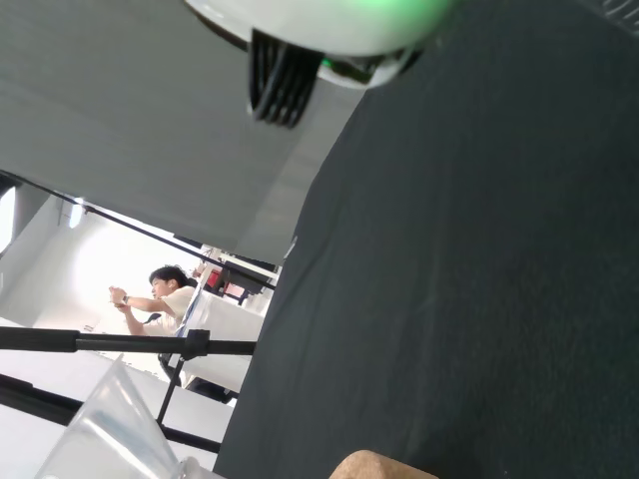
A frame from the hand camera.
pixel x=133, y=448 distance to camera: 19.1 centimetres.
pixel x=243, y=432 z distance from camera: 61.9 centimetres.
pixel x=199, y=145 depth value: 136.3 centimetres.
